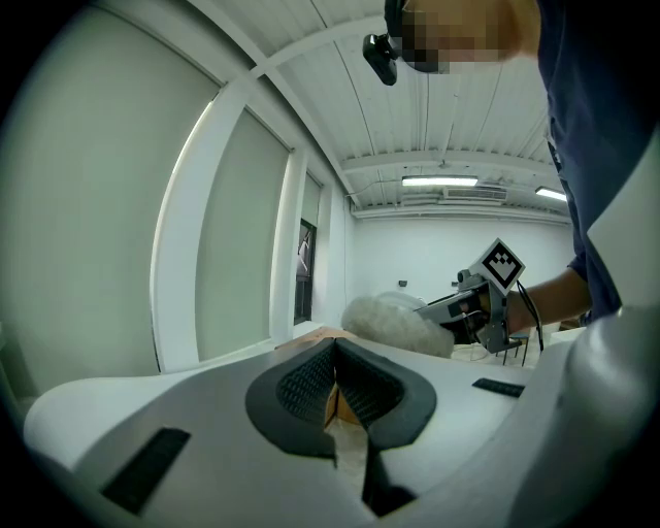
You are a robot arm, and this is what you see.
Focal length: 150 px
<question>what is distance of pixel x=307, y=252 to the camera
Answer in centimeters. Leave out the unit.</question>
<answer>222.4</answer>
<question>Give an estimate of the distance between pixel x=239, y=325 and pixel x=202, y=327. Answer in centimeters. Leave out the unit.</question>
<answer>31.9</answer>
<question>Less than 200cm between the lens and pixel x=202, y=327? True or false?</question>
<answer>true</answer>
